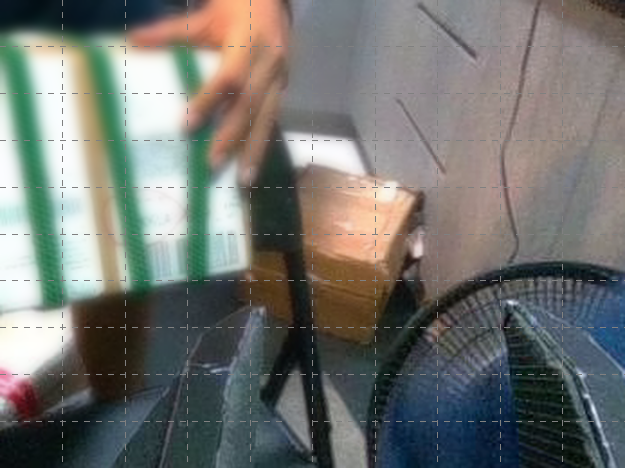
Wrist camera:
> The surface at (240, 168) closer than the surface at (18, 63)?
No.
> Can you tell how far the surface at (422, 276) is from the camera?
140.9 centimetres.
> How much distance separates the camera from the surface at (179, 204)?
47.2 centimetres.
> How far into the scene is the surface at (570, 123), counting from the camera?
96.4 centimetres.
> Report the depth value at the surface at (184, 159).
47.1 centimetres.
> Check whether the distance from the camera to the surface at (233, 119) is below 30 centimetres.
No.
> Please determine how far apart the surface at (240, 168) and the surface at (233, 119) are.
3.3 centimetres.
